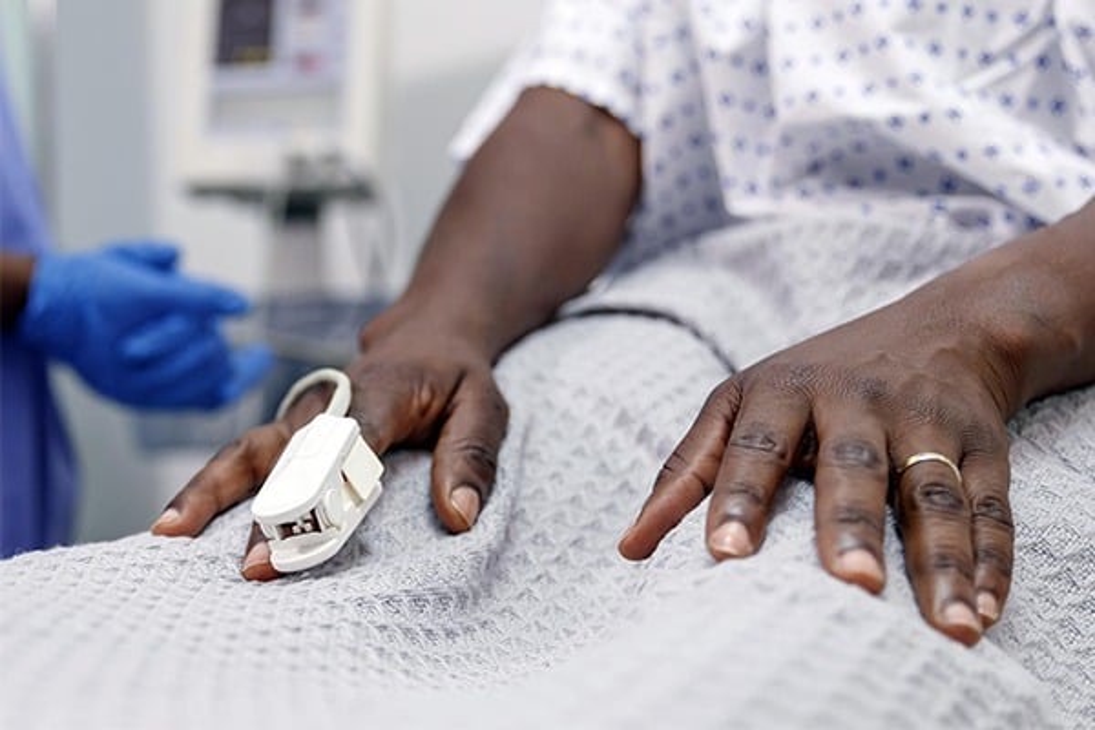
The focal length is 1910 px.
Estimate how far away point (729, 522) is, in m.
0.61
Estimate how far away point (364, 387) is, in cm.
76.4
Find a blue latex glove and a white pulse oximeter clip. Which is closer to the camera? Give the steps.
Blue latex glove: pixel (139, 327), depth: about 135.6 cm
White pulse oximeter clip: pixel (318, 482), depth: about 65.8 cm
Compare the depths: 65.8 < 135.6
Answer: white pulse oximeter clip
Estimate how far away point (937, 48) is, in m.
0.83
